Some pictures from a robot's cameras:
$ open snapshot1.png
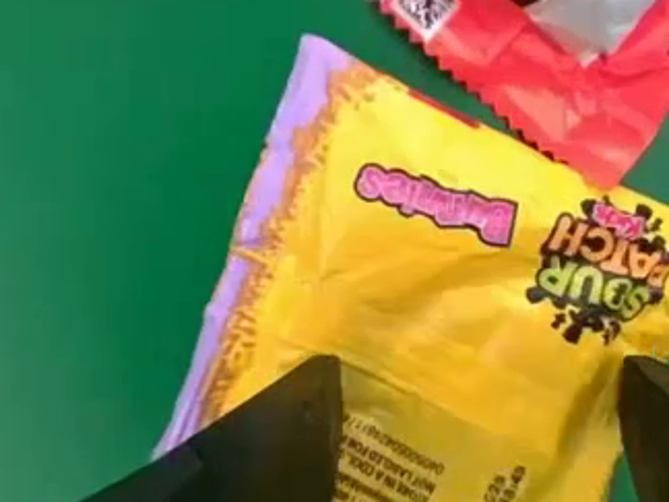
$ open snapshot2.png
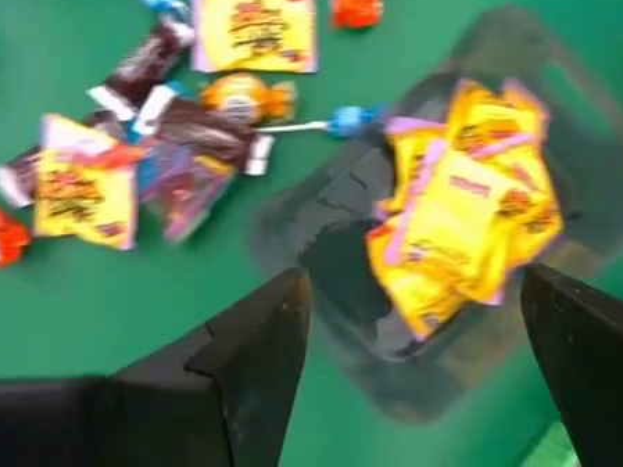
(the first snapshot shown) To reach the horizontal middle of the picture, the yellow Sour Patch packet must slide left.
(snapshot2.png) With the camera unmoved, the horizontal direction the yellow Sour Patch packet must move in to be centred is right.
